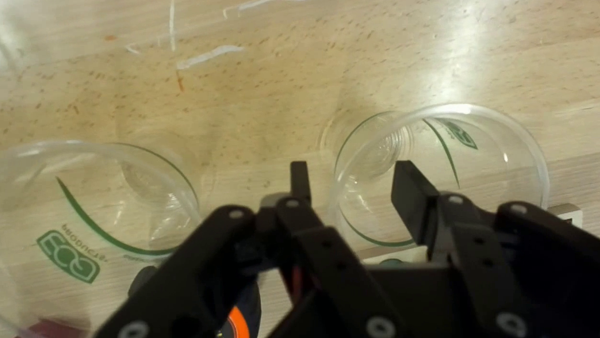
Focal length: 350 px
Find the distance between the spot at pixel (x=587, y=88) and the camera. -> 246 millimeters
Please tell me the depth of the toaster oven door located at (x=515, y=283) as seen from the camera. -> I don't see any toaster oven door in this image.
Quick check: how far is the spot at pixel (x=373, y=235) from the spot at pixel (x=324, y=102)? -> 112 millimeters
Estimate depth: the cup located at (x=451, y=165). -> 257 millimeters
